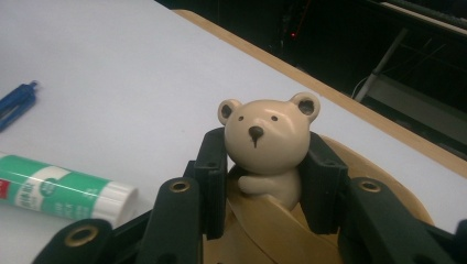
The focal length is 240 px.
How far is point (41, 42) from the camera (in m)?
0.26
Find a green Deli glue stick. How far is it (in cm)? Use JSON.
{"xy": [55, 190], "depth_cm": 12.3}
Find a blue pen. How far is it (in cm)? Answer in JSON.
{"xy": [18, 101], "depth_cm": 18.2}
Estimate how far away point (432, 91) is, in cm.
155.4
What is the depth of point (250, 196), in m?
0.09
